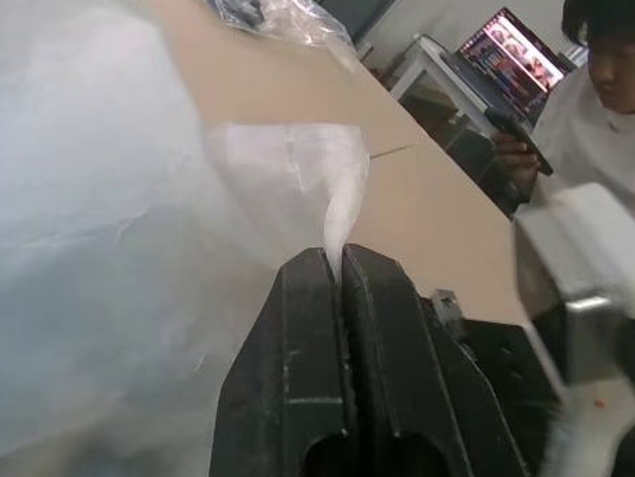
Estimate how far the point at (335, 299) lies from the point at (378, 333) in the physical scene. Report lengths in inches. Leave out the unit. 0.4
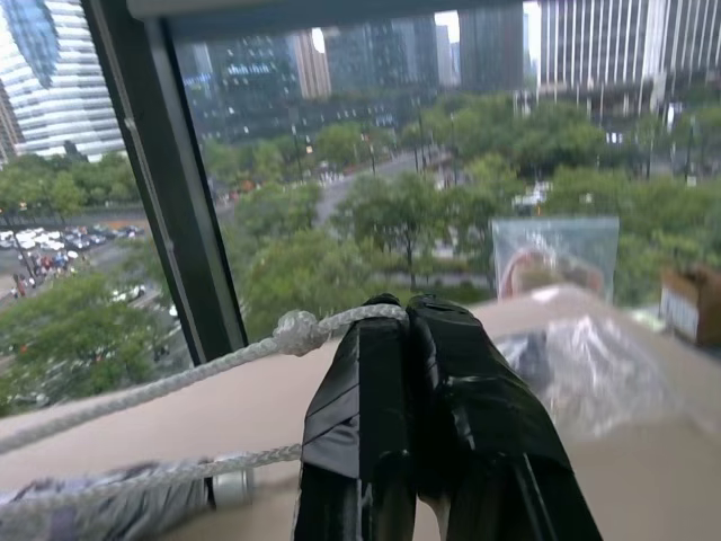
Estimate how far the point at (284, 345) lies from the point at (657, 257) in the physical scene. Report lengths in inches. Leave out the unit. 47.0
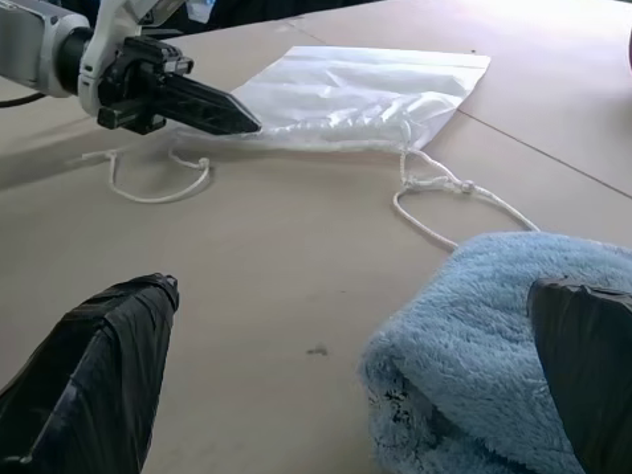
Estimate how far the point at (363, 184) lies from the point at (362, 93) in the physical scene. Report lengths in inches. Leave out the unit. 5.3
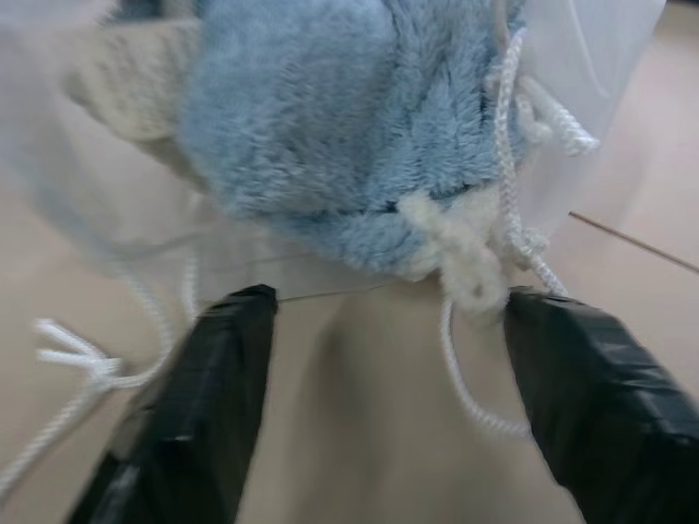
Estimate how far the point at (363, 329) lies from the point at (220, 325) in the physical scene. Report lengths in inches. Leave out the unit. 2.3
